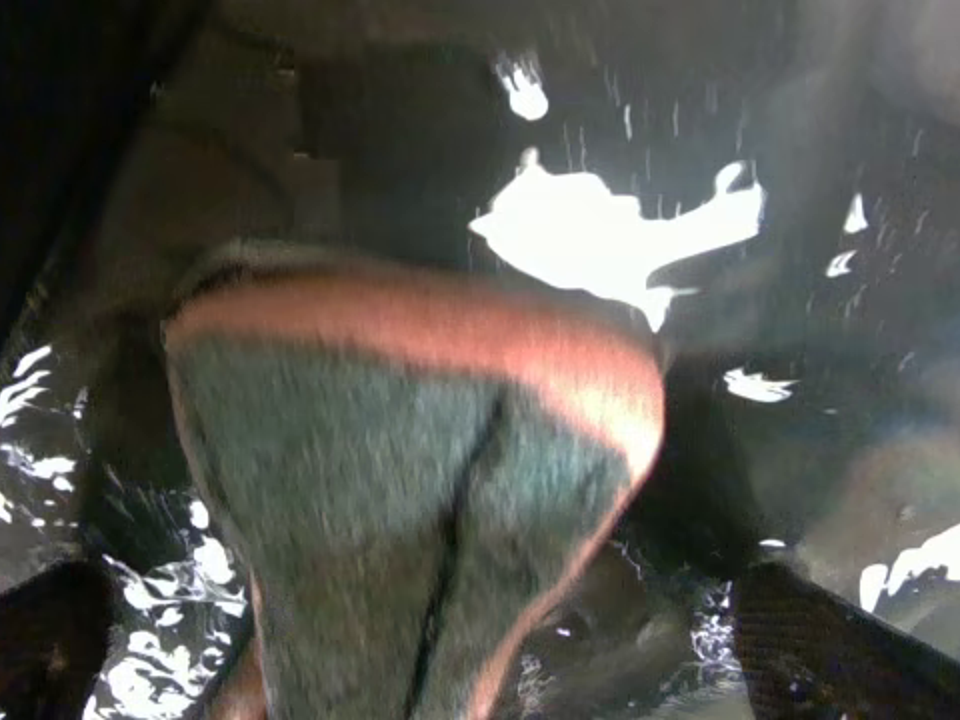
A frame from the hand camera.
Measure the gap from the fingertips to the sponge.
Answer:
The sponge lies roughly 0.9 in from the fingertips.
